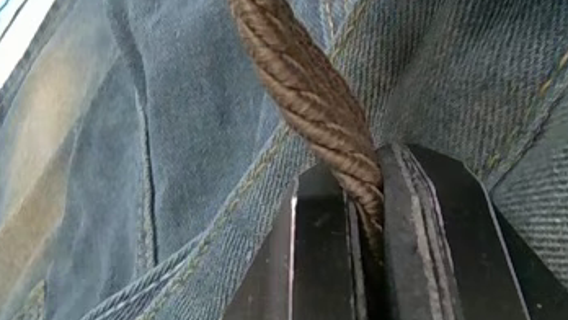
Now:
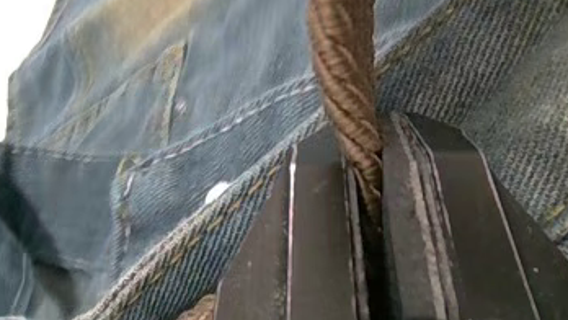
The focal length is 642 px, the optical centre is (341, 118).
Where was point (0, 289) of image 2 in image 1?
out of view
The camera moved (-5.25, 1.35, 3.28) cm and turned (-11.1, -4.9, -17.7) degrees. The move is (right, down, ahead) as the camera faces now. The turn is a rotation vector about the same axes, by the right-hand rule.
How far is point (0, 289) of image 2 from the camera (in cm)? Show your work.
Same point in image 1: out of view, so can't triangulate
Depth by eye ≈ 20.0 cm
